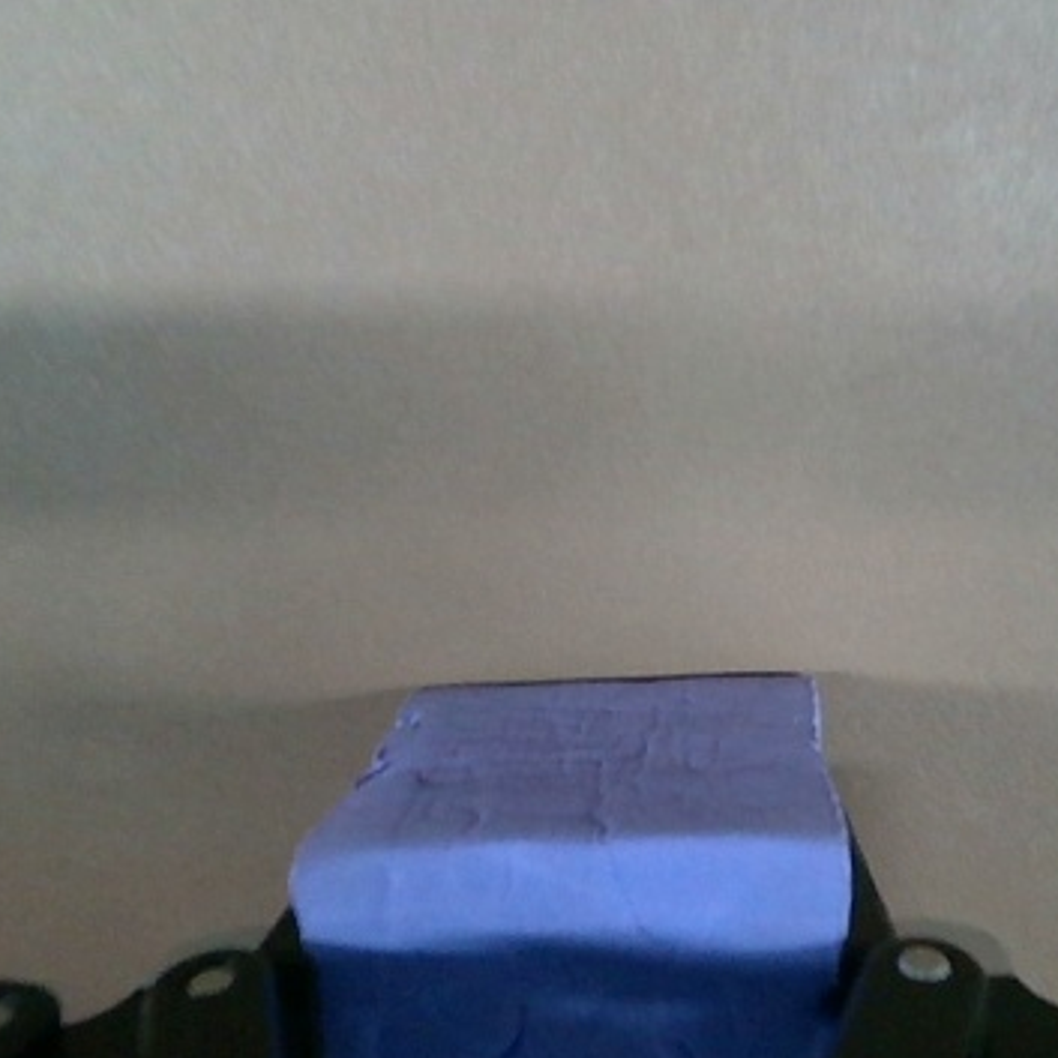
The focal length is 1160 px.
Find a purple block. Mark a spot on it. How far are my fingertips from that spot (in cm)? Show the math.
Where the fingertips would meet: pixel (602, 849), depth ≈ 16.4 cm
Purple block: pixel (573, 900), depth ≈ 11.8 cm
Forward = object depth - fingertip depth = 11.8 - 16.4 = -4.6 cm
Right of the fingertips ≈ 0.0 cm
Down from the fingertips ≈ -1.1 cm
Straight-line distance = sqrt(forward^2 + right^2 + down^2) = sqrt((-4.6)^2 + 0.0^2 + (-1.1)^2) = 4.7 cm
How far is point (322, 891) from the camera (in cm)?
11.9
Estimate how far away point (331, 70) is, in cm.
16.1
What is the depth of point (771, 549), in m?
0.171
